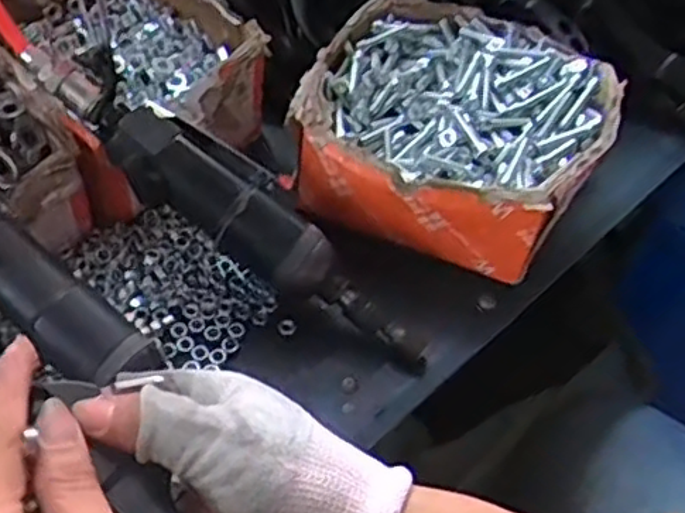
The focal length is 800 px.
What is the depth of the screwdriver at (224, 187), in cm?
43.6
